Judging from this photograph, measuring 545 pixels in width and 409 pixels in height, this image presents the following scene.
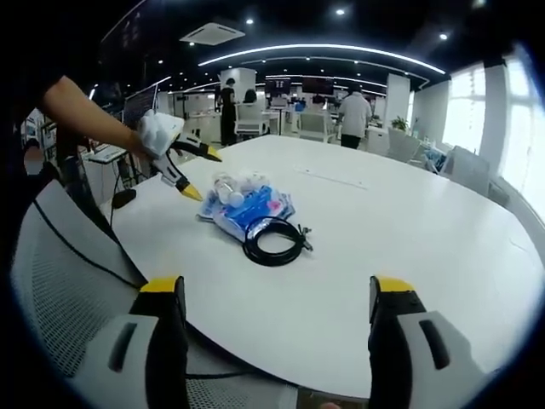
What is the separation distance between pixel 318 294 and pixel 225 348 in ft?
0.51

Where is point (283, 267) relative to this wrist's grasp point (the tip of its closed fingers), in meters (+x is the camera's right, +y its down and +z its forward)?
(0.002, 0.054, 0.159)

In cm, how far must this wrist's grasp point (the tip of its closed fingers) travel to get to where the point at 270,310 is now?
13.1

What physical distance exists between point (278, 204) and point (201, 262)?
8.19 inches

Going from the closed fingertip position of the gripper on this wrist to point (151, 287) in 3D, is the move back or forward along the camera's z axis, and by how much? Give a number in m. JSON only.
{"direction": "back", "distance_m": 0.048}

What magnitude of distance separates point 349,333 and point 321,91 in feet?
11.54

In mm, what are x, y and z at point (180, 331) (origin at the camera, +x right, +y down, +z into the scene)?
(-42, 57, 55)

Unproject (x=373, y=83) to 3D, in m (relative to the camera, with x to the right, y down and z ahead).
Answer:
(3.221, -3.885, 4.360)

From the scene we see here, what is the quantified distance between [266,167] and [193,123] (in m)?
5.21

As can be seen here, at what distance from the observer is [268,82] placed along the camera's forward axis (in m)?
3.31

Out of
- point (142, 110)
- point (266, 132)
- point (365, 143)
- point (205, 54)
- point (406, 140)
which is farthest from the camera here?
point (205, 54)

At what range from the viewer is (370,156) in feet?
3.08

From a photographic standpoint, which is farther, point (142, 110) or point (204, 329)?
point (142, 110)

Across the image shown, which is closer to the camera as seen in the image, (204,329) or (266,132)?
(204,329)

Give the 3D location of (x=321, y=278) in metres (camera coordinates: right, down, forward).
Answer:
(0.073, 0.124, 0.266)

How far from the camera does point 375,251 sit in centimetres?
31.2

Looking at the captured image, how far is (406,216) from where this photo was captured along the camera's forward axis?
16.40 inches

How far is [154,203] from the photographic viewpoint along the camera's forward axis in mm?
437

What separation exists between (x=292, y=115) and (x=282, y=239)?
5423 millimetres

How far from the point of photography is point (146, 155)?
27.0cm

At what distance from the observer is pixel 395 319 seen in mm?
53

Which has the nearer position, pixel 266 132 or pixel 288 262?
pixel 288 262

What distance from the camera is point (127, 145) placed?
0.25 metres

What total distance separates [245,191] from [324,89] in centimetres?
320.9

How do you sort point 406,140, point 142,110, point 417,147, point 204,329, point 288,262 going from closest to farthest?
point 204,329 < point 288,262 < point 142,110 < point 417,147 < point 406,140

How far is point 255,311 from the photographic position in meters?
0.21

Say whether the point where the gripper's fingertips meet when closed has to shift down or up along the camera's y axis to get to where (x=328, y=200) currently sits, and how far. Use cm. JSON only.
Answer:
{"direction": "up", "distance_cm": 5.8}
